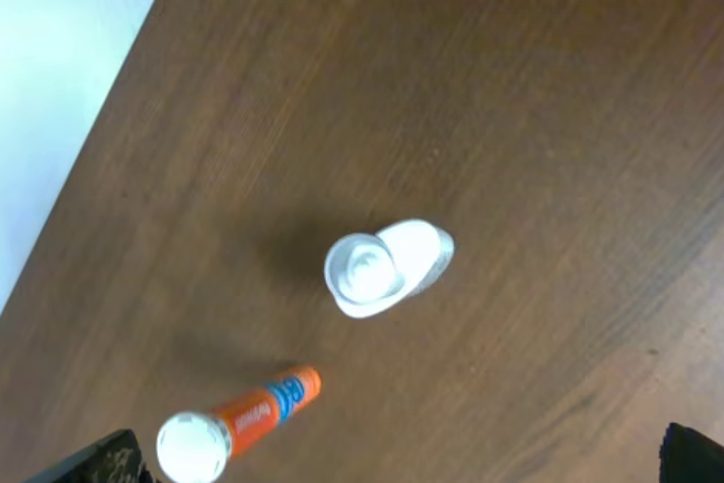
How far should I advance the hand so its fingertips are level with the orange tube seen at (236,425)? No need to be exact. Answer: 0.12 m
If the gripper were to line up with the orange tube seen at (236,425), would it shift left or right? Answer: left
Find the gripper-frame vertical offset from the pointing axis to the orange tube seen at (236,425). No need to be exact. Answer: down 0.10 m
